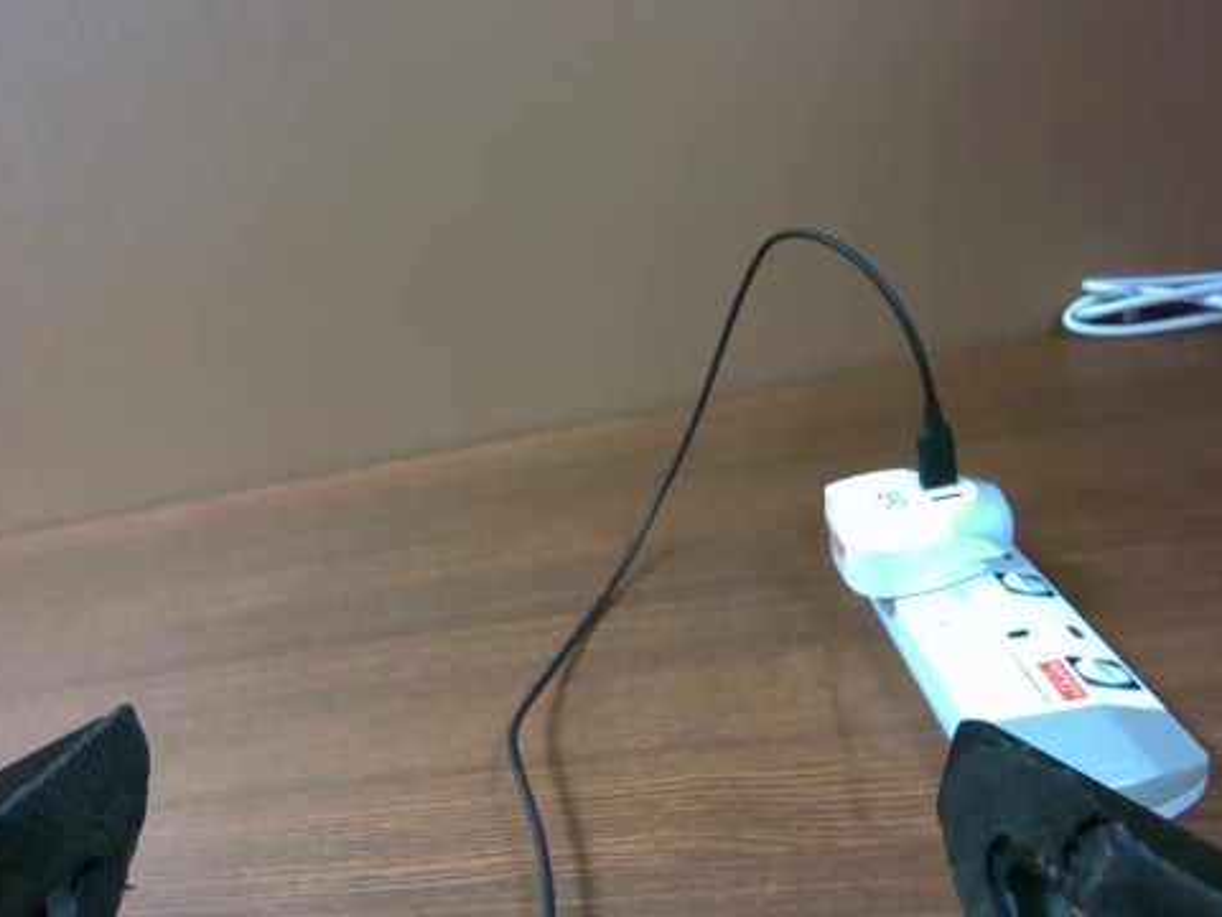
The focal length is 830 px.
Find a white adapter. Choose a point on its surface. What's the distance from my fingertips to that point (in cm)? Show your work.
Where the fingertips would meet: pixel (542, 760), depth ≈ 9.5 cm
White adapter: pixel (917, 538), depth ≈ 33.0 cm
Ahead = object depth - fingertip depth = 33.0 - 9.5 = 23.5 cm
Right of the fingertips ≈ 15.0 cm
Down from the fingertips ≈ -0.2 cm
Straight-line distance = sqrt(ahead^2 + right^2 + down^2) = sqrt(23.5^2 + 15.0^2 + (-0.2)^2) = 27.9 cm
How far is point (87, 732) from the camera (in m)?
0.085
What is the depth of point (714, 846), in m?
0.287
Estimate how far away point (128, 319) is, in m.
0.616
